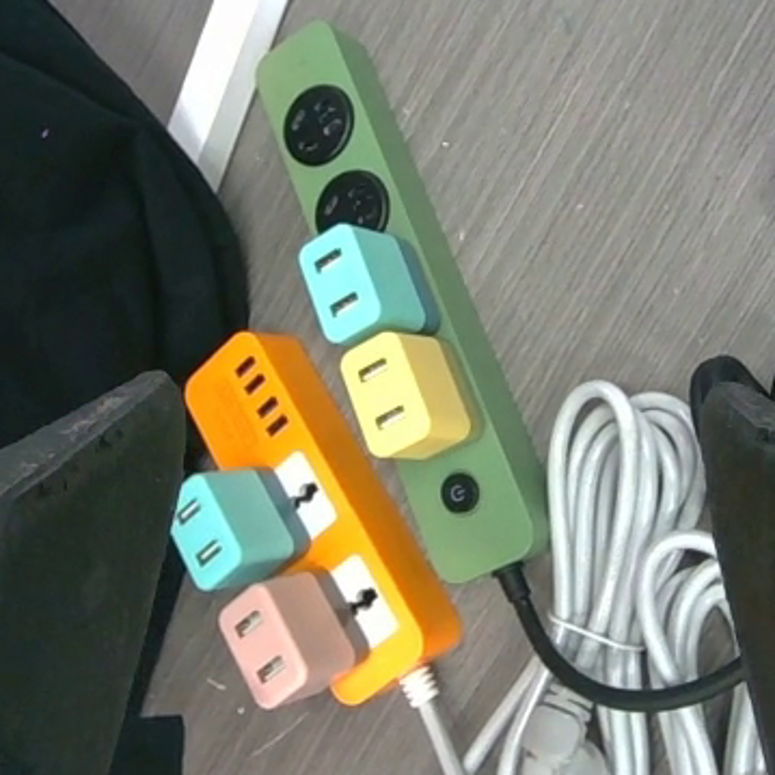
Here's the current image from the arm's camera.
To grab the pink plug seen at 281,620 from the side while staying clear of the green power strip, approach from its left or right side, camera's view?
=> left
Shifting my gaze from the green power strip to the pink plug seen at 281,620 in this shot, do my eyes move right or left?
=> left
